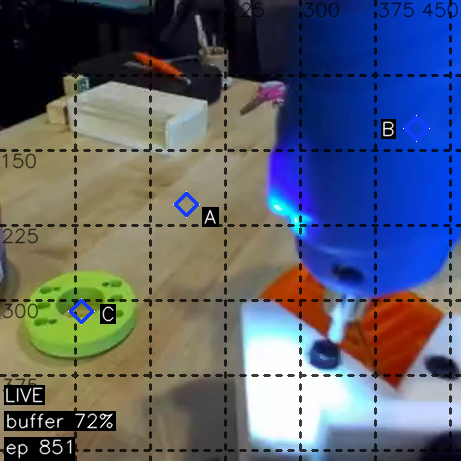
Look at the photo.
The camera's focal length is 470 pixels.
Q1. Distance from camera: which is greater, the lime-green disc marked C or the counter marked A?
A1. counter

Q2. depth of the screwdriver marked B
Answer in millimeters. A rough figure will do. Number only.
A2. 94

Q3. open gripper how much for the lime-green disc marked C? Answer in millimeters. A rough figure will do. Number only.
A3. 85

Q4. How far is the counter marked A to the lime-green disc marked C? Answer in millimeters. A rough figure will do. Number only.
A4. 211

